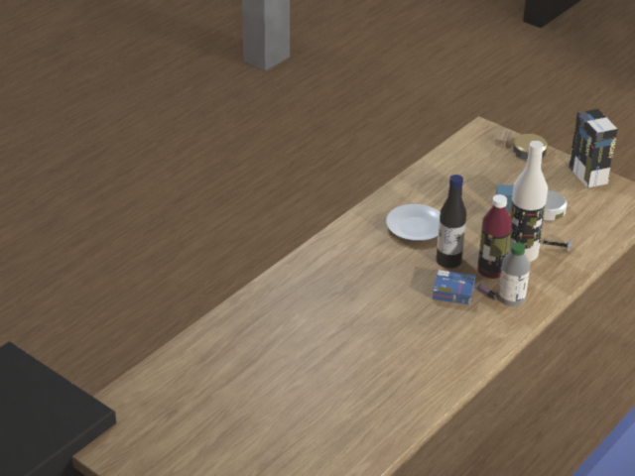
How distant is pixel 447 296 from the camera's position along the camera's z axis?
2.933 meters

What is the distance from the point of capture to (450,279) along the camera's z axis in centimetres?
296.3

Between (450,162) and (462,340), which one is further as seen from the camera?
(450,162)

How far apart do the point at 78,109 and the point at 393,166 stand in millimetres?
1261

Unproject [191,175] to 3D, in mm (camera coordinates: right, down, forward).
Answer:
(-456, -229, 4810)

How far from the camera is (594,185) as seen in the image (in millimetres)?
3300

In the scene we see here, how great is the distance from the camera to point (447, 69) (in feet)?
17.801

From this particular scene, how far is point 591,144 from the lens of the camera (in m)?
3.228

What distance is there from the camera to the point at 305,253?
10.088 feet

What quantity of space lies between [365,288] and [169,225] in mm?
1714

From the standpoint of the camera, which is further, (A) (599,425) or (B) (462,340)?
(A) (599,425)

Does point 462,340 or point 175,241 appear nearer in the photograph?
point 462,340

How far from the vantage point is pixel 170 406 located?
267.6 centimetres

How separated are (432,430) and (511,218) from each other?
0.607m

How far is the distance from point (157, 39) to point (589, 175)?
2.775m

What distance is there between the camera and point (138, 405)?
267.7 centimetres

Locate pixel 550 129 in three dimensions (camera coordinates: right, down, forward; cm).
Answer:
(89.2, -41.7, 508.1)
